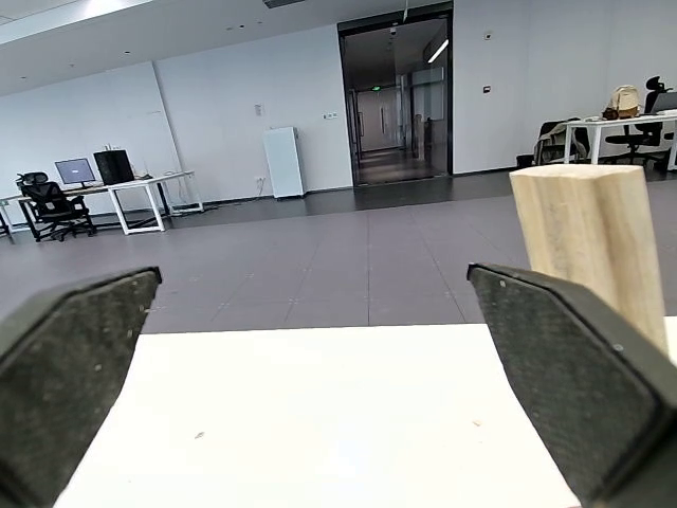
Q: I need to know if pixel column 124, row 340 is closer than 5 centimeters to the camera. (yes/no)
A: No.
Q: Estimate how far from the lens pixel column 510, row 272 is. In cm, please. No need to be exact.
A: Roughly 8 centimeters.
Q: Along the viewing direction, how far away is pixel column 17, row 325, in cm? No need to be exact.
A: Roughly 6 centimeters.
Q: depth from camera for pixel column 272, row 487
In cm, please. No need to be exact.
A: Roughly 26 centimeters.
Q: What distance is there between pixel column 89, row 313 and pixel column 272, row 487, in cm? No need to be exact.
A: Roughly 25 centimeters.
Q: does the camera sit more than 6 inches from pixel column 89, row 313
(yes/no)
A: No.
